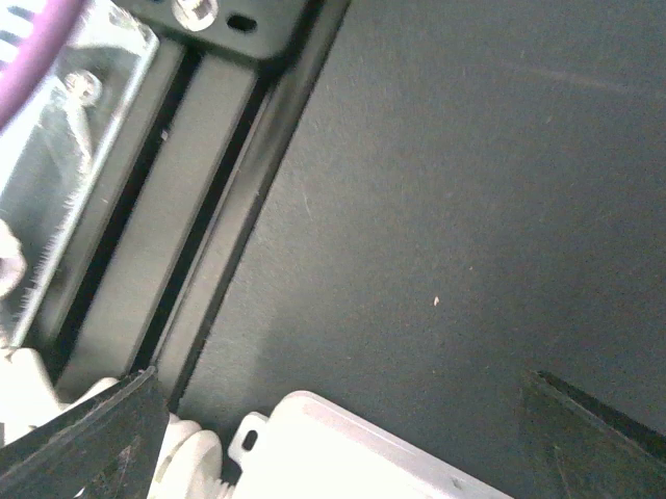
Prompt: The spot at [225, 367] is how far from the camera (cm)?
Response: The range from the camera to the spot at [225, 367] is 13.8cm.

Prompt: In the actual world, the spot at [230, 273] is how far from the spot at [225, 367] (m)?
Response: The spot at [230, 273] and the spot at [225, 367] are 0.032m apart.

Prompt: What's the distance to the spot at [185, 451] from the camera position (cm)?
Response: Relative to the camera, the spot at [185, 451] sits at a depth of 11.4cm.

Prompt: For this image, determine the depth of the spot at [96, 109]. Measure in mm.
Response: In this image, the depth of the spot at [96, 109] is roughly 146mm.

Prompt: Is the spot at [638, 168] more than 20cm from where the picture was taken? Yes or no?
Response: No.

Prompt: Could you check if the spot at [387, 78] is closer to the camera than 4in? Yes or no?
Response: No.

